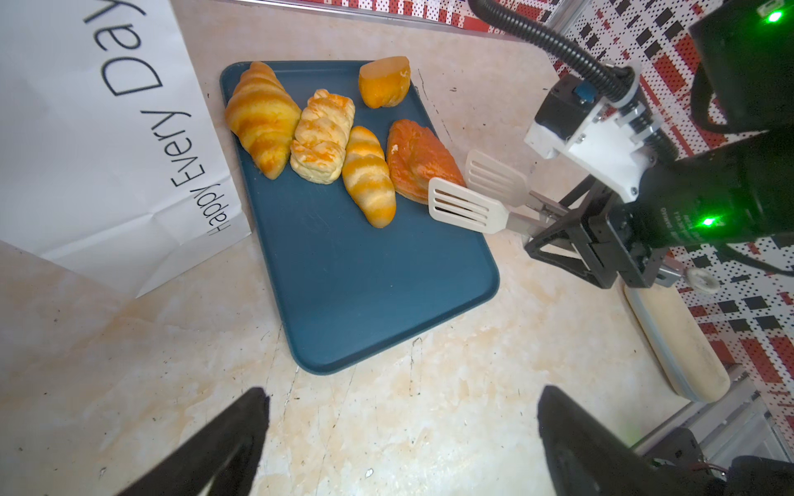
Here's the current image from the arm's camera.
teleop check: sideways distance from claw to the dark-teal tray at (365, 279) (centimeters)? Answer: Left by 4.0 centimeters.
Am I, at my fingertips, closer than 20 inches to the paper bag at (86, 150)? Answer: Yes.
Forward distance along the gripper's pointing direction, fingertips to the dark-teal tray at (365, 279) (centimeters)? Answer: 21.2 centimeters.
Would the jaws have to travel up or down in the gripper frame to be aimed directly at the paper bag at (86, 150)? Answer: Up.
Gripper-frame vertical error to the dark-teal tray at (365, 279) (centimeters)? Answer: Down by 9.1 centimeters.
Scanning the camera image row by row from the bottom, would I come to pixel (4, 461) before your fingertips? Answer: Yes.
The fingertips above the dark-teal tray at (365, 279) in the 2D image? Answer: No.
